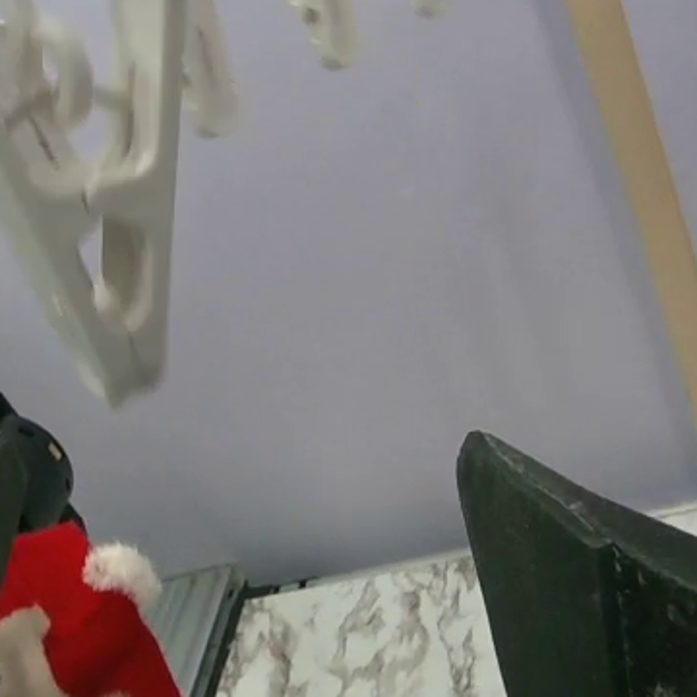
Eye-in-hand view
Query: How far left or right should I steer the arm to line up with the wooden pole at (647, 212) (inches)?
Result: right 9in
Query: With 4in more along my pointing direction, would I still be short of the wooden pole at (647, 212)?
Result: yes
